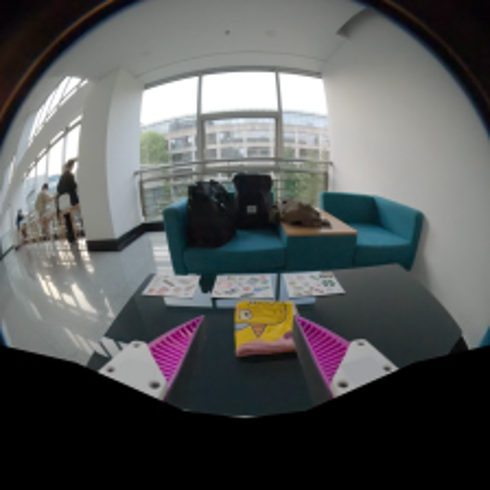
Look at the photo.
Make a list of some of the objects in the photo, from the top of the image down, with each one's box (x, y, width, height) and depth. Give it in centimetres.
- black backpack: [234, 173, 37, 55], 140.3 cm
- black backpack: [186, 179, 50, 68], 102.2 cm
- teal sofa: [319, 192, 103, 77], 132.7 cm
- brown bag: [278, 199, 52, 29], 111.0 cm
- teal sofa: [164, 199, 123, 77], 106.2 cm
- wooden side table: [280, 210, 77, 61], 104.3 cm
- white sticker sheet: [284, 271, 62, 27], 67.3 cm
- white sticker sheet: [142, 273, 59, 27], 67.7 cm
- white sticker sheet: [212, 276, 61, 22], 68.5 cm
- yellow folded cloth: [234, 300, 61, 57], 45.6 cm

